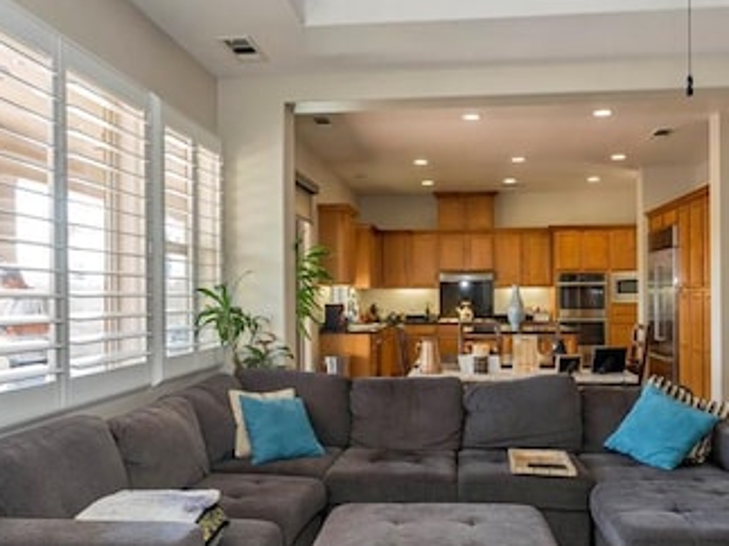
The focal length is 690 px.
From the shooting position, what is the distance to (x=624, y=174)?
9.08 m

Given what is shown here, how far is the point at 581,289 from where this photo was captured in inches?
376

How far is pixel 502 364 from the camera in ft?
19.4

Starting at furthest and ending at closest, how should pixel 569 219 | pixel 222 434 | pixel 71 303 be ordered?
pixel 569 219 → pixel 222 434 → pixel 71 303

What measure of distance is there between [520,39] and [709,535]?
9.55ft

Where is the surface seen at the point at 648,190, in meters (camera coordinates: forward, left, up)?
(8.45, -3.54, 1.02)

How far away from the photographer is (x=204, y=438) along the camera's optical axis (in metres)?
3.55

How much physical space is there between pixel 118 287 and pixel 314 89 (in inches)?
80.1

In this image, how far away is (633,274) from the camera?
9490 mm

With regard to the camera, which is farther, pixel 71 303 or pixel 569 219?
pixel 569 219

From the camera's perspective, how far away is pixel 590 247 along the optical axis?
959 centimetres

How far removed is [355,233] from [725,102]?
16.7 ft

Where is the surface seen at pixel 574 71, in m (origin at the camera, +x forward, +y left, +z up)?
(4.48, -1.37, 1.31)

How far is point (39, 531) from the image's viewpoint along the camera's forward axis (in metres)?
1.92

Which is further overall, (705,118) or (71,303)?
(705,118)

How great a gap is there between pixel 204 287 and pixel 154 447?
170cm

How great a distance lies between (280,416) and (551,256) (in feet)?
22.7

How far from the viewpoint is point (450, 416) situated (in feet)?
13.1

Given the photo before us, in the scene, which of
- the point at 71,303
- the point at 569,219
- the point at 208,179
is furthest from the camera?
the point at 569,219

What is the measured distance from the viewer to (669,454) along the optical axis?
134 inches

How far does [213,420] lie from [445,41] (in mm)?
2563

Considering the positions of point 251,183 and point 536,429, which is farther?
point 251,183

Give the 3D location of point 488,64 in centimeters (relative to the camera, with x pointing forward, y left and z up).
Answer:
(454, -82, 136)
